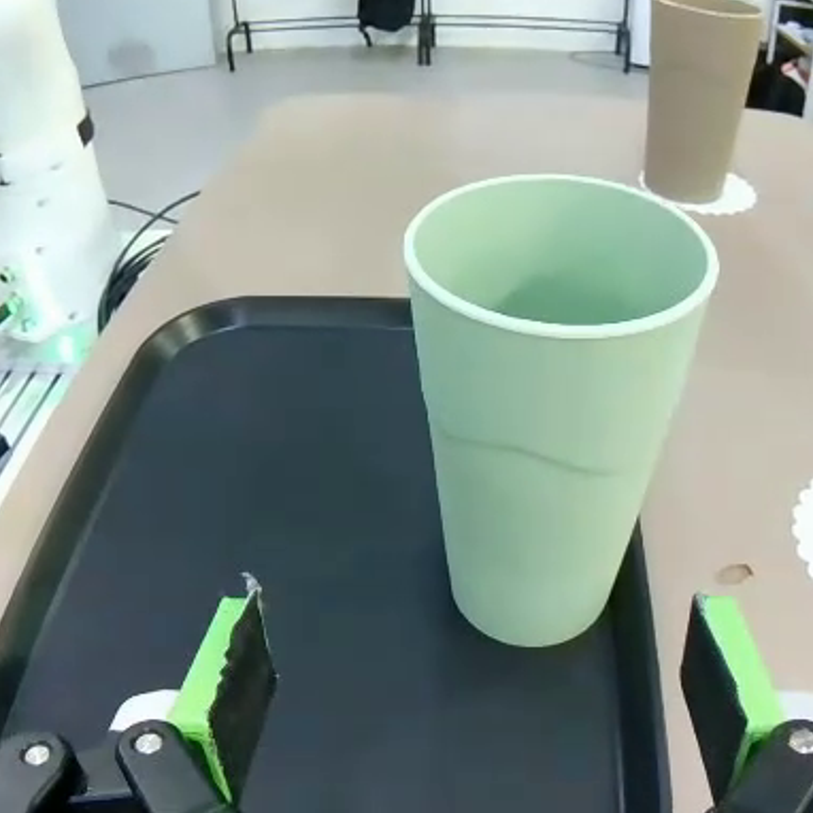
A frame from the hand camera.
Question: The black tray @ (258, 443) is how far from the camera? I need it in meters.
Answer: 0.375

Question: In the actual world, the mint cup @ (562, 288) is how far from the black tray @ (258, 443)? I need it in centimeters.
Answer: 18.8

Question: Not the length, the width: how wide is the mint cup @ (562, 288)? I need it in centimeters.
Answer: 7.2

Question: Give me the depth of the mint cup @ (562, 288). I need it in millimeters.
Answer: 257

